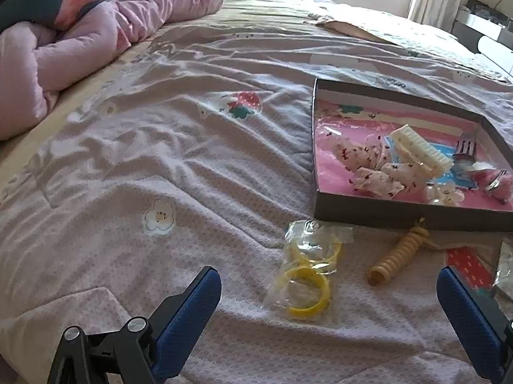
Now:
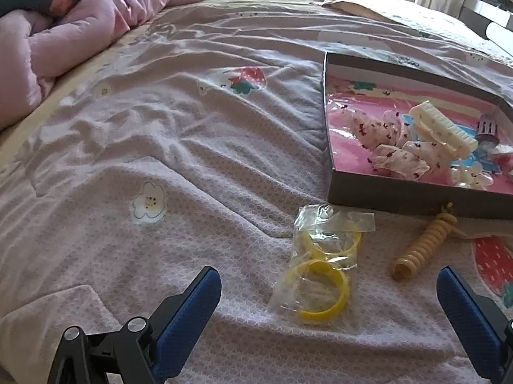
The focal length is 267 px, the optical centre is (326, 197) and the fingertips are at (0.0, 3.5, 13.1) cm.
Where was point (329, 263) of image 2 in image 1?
[313, 268]
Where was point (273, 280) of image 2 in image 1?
[267, 283]
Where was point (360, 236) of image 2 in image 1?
[340, 247]
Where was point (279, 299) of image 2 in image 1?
[272, 298]
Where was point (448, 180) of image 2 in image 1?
[423, 197]
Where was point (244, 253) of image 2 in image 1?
[243, 261]
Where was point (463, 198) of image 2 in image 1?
[436, 213]
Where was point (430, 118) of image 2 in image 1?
[408, 141]
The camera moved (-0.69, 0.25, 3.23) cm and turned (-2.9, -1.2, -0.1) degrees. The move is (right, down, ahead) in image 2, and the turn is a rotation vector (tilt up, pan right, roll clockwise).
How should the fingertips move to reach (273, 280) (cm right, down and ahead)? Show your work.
In image 1: (267, 283)
Lens distortion: too large to triangulate
Depth: about 14.8 cm
Right of the camera: about -3.1 cm
Down from the camera: about 4.8 cm
Offset = (right, down, depth) - fingertips = (-3.1, 4.8, 14.8) - (0.0, 3.5, 13.1) = (-3.1, 1.3, 1.7) cm
Between the fingers? no
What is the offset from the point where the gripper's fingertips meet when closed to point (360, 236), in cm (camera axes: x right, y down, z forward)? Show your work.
In image 1: (340, 247)
Lens distortion: small
Without the rotation = (340, 247) rotated by (2.9, 1.2, 0.1) degrees = (345, 233)
Shift in x = 345 - 360 = -15 px
Pixels from centre = 345 - 326 = 19 px
Depth = (focal length * move right - pixels from centre * move ahead) / shift = (267 * (-0.69) - 19 * 3.23) / (-15) = (-184.23 - 61.37) / (-15) = -245.6 / (-15) = 16.4 cm
Right of the camera = (x - centre x) * depth / focal length = (360 - 326) * 16.4 / 267 = 2.1 cm
Down from the camera = (y - centre y) * depth / focal length = (236 - 197) * 16.4 / 267 = 2.4 cm
Offset = (right, down, depth) - fingertips = (2.1, 2.4, 16.4) - (0.0, 3.5, 13.1) = (2.1, -1.1, 3.3) cm
Between the fingers? no
